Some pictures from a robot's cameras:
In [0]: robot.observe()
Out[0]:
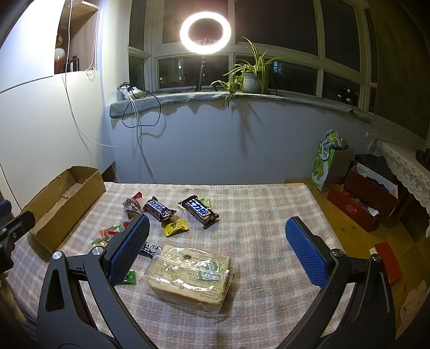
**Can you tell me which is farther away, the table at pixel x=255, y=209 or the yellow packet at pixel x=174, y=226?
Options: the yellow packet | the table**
the table

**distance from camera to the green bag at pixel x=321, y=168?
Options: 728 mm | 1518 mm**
728 mm

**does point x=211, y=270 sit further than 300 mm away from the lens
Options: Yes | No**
No

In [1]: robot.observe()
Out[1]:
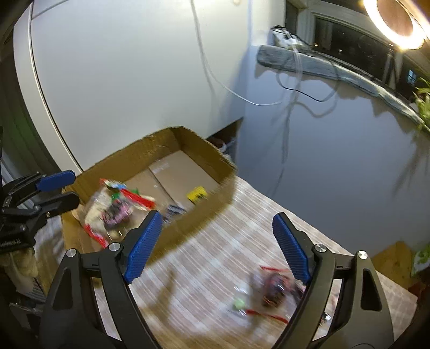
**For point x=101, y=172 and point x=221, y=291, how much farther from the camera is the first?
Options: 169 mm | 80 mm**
80 mm

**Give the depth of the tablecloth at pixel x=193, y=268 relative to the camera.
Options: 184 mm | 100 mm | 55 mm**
184 mm

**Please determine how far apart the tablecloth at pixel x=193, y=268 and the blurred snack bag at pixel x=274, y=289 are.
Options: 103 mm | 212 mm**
103 mm

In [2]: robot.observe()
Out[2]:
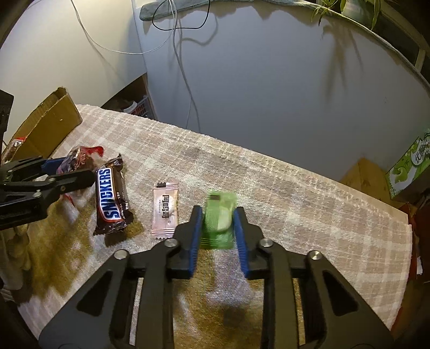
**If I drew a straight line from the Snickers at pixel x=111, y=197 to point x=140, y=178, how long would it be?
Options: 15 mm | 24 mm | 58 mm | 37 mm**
37 mm

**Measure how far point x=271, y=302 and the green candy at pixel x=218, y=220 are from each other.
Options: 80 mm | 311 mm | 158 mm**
80 mm

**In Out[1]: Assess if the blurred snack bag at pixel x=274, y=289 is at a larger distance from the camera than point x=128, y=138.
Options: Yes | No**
No

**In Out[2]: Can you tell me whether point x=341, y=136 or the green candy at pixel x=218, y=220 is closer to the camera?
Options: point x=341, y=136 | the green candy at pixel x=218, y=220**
the green candy at pixel x=218, y=220

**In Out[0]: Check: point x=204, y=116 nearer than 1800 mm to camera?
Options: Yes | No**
Yes

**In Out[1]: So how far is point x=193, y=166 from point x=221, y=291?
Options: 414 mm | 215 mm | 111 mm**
215 mm

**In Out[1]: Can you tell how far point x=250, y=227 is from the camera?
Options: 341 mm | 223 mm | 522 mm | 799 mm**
223 mm

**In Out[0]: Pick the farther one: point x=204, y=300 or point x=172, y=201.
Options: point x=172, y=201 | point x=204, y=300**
point x=172, y=201

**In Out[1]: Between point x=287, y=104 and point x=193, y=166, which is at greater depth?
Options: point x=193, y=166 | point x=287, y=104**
point x=287, y=104

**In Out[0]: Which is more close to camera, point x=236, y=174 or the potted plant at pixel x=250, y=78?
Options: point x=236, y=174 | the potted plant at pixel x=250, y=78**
the potted plant at pixel x=250, y=78

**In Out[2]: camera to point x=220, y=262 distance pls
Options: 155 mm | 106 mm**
106 mm

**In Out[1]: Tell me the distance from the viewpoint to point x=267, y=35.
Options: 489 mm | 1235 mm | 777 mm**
489 mm

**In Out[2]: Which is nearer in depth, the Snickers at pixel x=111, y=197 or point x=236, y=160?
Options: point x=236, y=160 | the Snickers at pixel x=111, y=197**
the Snickers at pixel x=111, y=197

